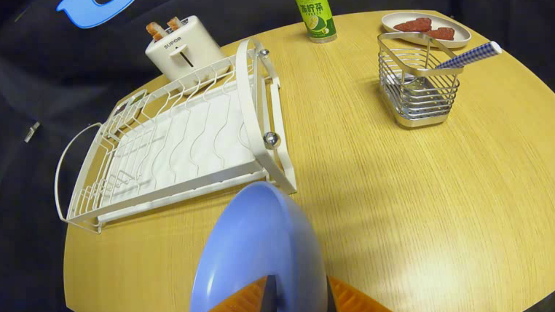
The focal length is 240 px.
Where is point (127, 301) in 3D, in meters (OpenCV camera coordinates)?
(-0.232, 0.229, 0.233)

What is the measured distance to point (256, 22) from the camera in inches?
24.93

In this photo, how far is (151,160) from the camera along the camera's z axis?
0.388m

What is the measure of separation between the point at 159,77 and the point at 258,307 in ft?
2.532

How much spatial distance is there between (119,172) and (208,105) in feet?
0.792

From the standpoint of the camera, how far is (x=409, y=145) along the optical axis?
0.249 meters

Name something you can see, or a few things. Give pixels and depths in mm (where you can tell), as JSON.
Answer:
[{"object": "table", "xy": [446, 205], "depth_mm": 192}, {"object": "wire basket", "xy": [419, 89]}, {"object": "spoon", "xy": [469, 55], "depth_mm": 149}, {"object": "dish rack", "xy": [178, 141], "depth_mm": 385}, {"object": "blue plate", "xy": [258, 256]}]

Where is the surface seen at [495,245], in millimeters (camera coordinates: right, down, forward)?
(213, 92, 143)

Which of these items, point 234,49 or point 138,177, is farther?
point 234,49

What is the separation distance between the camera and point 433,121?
243 millimetres

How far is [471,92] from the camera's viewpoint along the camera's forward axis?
272 mm

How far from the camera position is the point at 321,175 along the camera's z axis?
0.874ft

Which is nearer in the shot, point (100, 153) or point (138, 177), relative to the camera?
point (138, 177)

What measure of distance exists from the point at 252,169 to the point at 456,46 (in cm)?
46.1

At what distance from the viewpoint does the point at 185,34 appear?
36.9 centimetres

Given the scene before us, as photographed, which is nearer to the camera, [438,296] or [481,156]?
[438,296]

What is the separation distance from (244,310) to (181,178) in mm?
272

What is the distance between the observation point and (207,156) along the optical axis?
333 mm
